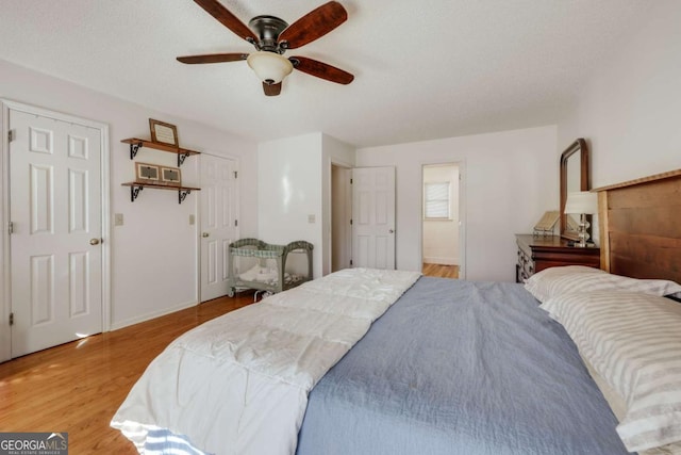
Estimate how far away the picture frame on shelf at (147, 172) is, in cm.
298.8
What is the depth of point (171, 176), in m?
3.199
